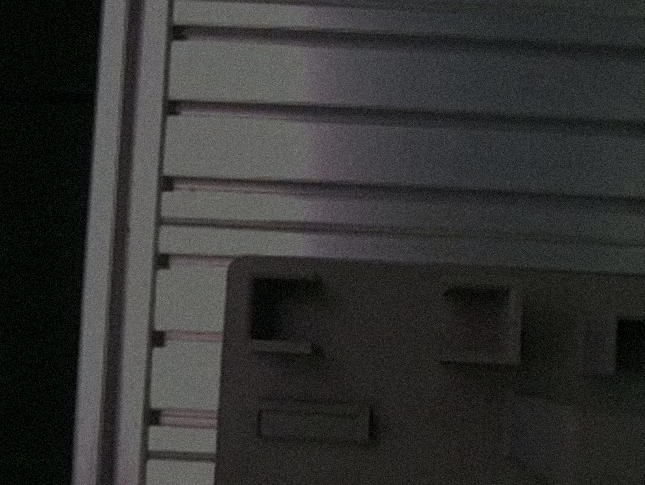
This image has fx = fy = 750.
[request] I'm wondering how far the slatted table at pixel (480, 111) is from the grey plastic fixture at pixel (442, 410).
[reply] About 15.5 centimeters
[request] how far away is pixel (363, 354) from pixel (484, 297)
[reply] About 6.6 centimeters
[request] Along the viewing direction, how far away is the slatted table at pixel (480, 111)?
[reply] About 39.1 centimeters
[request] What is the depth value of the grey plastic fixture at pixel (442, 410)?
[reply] About 36.2 centimeters
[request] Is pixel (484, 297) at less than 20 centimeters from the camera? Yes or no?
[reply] No
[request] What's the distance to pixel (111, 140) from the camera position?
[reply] About 39.8 centimeters
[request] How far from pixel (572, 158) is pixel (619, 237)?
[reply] About 4.7 centimeters
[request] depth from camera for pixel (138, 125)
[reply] About 40.3 centimeters
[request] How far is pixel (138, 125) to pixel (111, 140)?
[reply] About 1.6 centimeters
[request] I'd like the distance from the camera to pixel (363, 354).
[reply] About 36.9 centimeters
